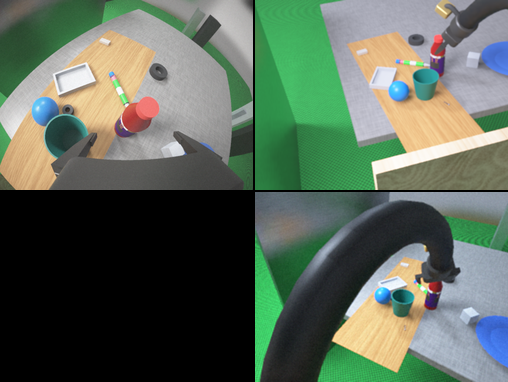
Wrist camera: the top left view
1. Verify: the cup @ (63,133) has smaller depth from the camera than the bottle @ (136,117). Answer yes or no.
No.
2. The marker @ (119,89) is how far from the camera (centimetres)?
30.5 centimetres.
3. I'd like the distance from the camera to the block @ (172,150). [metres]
0.238 metres.
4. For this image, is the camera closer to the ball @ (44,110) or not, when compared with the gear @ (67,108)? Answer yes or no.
Yes.
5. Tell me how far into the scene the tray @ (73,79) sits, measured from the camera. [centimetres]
29.6 centimetres.
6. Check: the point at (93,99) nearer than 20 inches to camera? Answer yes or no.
Yes.
